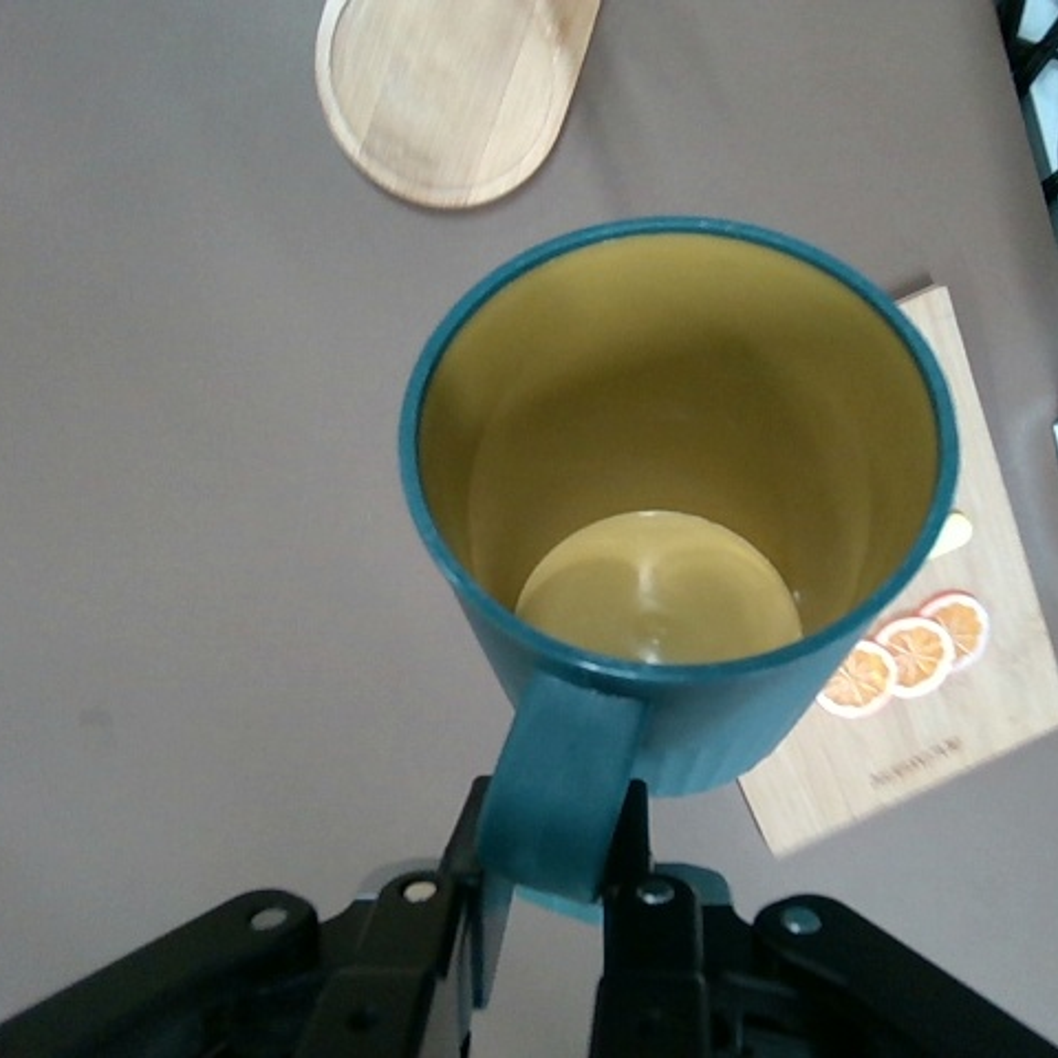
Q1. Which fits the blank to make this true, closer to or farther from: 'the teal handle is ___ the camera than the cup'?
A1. Closer to.

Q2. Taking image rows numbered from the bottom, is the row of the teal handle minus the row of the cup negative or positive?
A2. Negative.

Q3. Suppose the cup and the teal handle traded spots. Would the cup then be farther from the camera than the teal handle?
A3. No.

